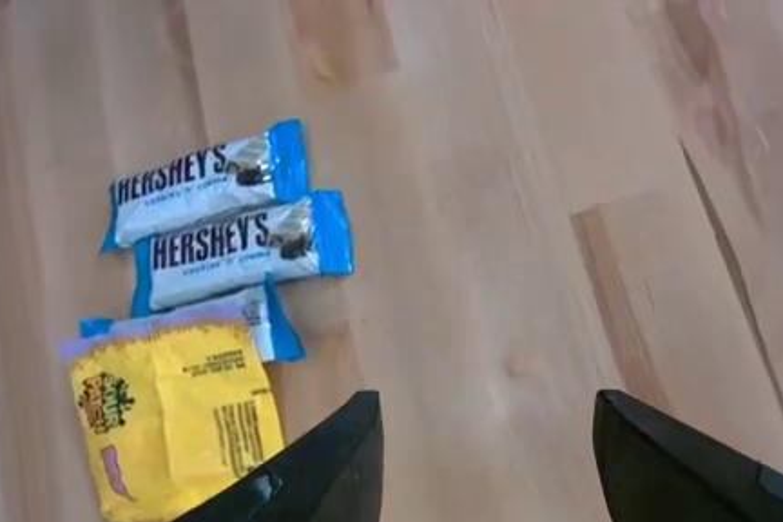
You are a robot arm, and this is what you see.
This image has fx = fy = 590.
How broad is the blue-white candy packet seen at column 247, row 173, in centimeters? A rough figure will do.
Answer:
~3 cm.
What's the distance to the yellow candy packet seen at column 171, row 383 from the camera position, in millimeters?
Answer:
~216 mm.
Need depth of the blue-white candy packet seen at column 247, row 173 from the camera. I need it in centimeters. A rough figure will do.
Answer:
~23 cm.
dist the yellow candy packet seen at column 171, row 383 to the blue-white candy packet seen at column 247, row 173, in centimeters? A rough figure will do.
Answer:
~8 cm.
